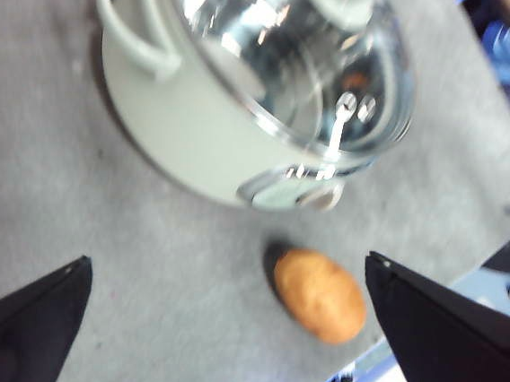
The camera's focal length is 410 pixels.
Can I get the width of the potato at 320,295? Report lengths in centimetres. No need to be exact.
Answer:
roughly 7 cm
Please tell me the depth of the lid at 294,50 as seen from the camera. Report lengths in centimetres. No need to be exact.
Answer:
The lid at 294,50 sits about 43 cm away.
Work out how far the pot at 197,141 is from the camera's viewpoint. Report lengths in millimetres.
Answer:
279 mm from the camera.
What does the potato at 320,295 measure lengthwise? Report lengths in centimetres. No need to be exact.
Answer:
10 cm.
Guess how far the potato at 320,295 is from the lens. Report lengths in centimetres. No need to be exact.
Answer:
Approximately 36 cm.
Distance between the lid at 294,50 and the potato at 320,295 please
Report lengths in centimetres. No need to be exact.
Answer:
Straight line: 25 cm.
